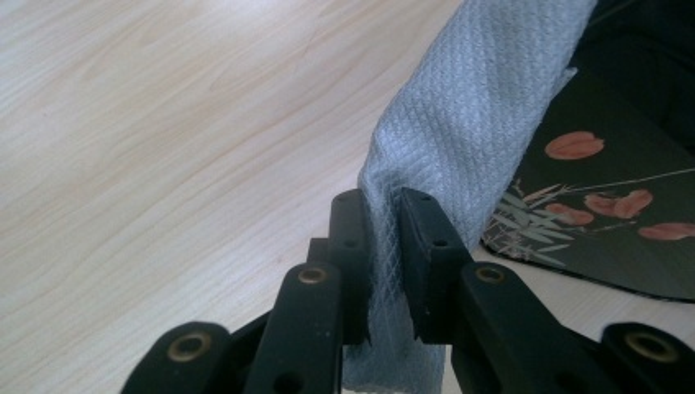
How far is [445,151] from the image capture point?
0.351 ft

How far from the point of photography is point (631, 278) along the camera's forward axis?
0.627 feet

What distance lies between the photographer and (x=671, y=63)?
8.8 cm

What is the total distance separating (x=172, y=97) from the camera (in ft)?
0.85

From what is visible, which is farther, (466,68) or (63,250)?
(63,250)

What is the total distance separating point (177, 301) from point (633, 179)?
0.24 metres

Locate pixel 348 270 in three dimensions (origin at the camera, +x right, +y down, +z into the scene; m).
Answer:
(0.000, 0.015, 0.076)

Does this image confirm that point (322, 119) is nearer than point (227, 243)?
No

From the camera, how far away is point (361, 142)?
245 mm

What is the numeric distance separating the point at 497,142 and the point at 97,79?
0.957ft

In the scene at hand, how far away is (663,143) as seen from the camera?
0.354ft

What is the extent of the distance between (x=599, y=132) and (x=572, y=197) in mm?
42

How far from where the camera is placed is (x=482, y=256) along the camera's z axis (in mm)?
221

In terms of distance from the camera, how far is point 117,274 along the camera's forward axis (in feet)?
0.74

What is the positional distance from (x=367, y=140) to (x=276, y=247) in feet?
0.31

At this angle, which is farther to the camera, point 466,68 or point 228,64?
point 228,64

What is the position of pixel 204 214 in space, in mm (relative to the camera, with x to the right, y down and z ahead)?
(-95, 11, 235)

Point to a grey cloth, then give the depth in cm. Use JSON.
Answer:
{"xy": [459, 138], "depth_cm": 10.3}
